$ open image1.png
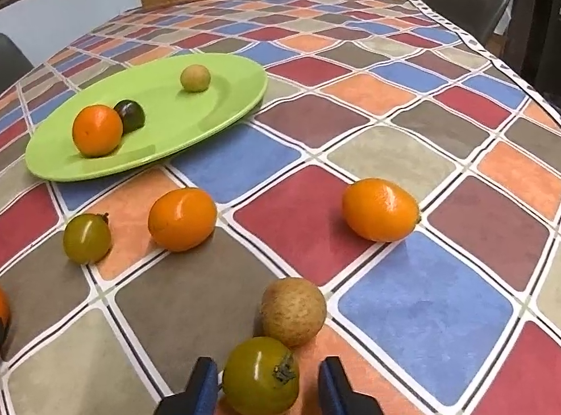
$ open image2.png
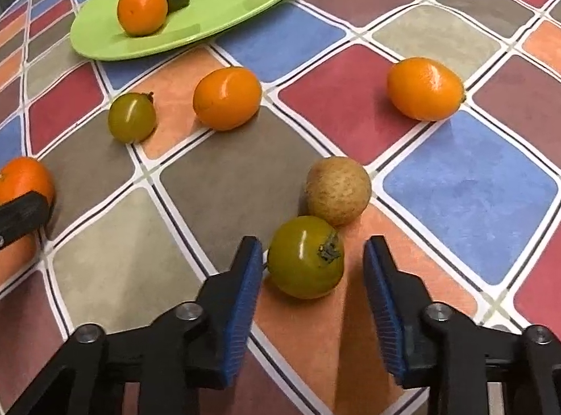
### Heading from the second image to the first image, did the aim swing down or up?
up

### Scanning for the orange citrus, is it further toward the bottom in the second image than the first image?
no

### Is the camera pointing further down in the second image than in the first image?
yes

